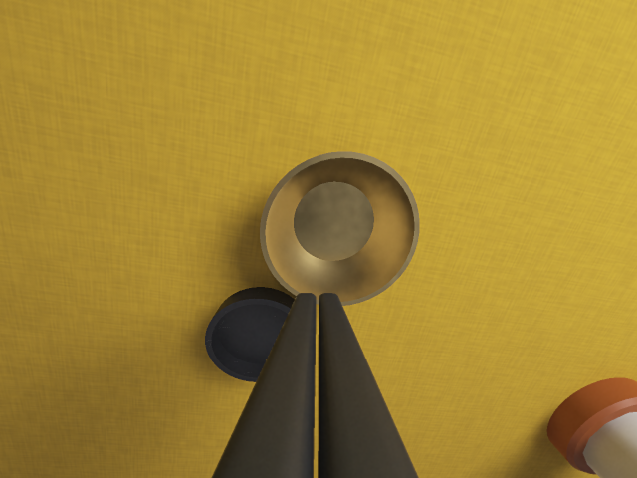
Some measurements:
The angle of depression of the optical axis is 71°.
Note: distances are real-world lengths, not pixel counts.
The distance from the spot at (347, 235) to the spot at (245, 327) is 3.5 inches.
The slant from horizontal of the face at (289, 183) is 70°.
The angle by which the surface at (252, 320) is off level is 0°.
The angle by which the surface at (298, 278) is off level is 69°.
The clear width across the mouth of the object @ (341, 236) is 2.8 inches.
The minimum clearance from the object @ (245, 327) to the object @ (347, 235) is 0.7 inches.
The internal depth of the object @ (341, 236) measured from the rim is 1.0 inches.
